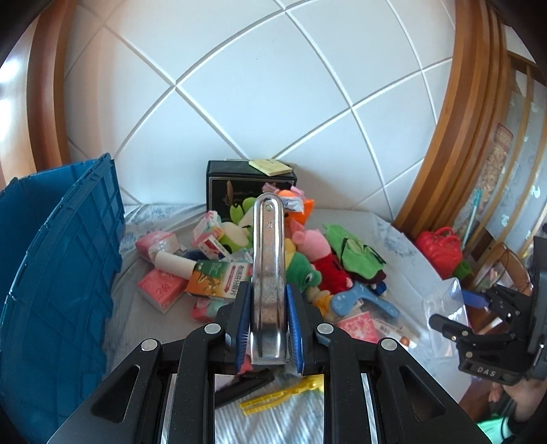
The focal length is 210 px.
**open gripper how much for the metal clip?**
It measures about 1.9 cm.

**Next, the distance between the pink pig plush at (310, 242) and the black box at (248, 181).**
26.4 cm or so.

